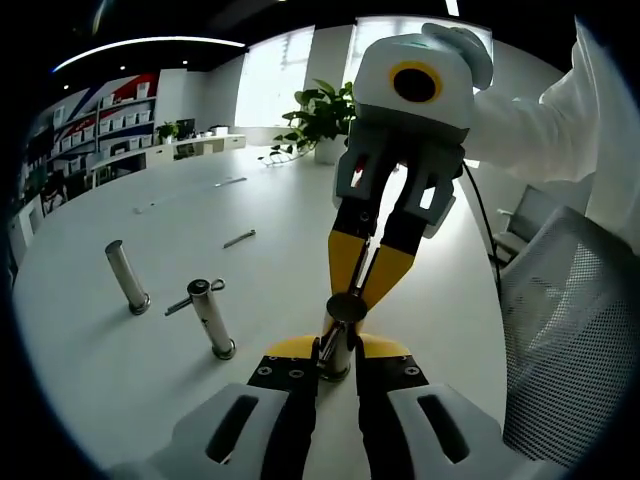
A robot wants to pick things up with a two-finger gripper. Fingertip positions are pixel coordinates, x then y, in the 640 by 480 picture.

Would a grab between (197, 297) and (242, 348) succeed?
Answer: Yes

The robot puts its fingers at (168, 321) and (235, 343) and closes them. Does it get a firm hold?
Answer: Yes

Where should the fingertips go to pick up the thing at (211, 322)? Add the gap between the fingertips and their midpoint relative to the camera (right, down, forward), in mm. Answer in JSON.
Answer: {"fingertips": [[159, 361], [253, 294]], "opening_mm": 80, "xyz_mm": [-75, 50, 103]}

